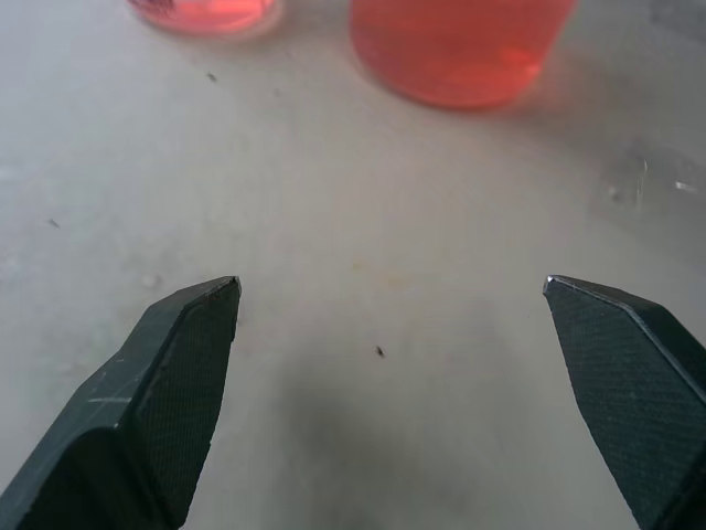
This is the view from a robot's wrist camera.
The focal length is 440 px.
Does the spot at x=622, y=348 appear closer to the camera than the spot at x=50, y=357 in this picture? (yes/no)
yes
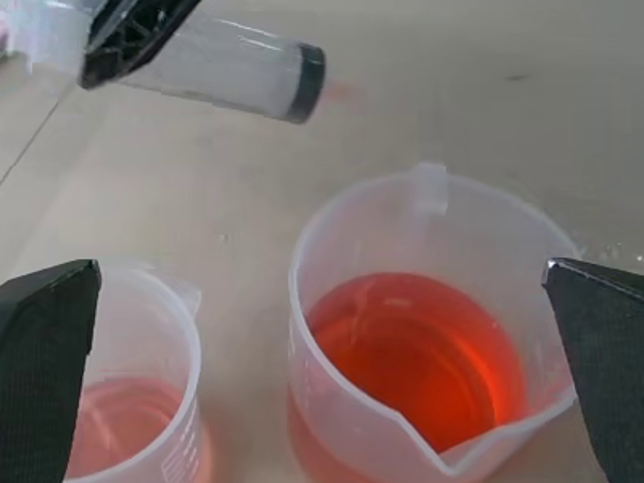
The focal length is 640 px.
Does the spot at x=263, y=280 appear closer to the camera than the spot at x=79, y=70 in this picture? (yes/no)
no
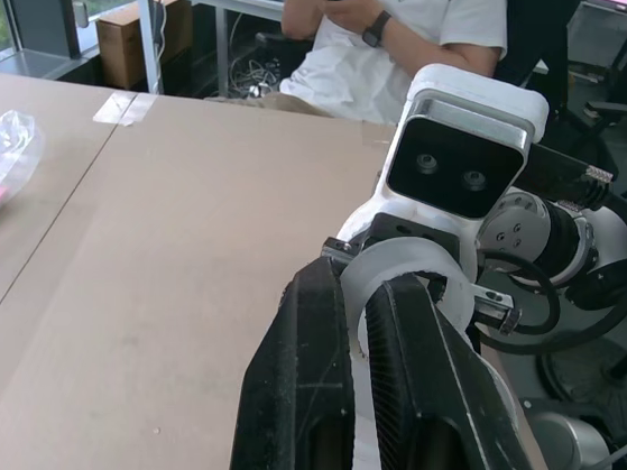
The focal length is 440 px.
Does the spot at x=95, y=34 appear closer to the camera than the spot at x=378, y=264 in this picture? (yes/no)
no
